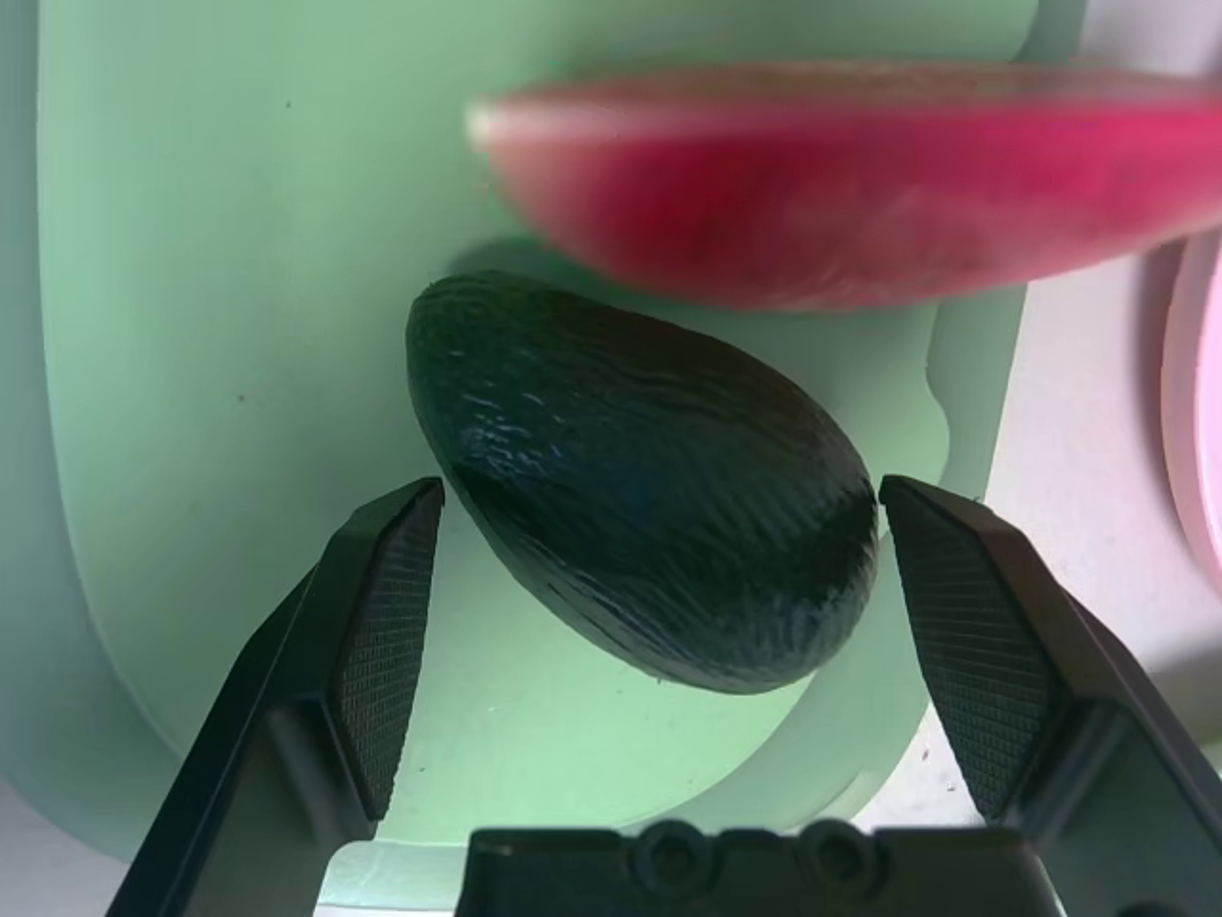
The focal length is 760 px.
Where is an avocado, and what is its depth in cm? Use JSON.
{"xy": [652, 478], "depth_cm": 11.1}
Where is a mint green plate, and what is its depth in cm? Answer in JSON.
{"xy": [260, 180], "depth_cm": 14.4}
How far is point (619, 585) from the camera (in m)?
0.11
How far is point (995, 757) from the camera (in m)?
0.09
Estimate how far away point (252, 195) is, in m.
0.14
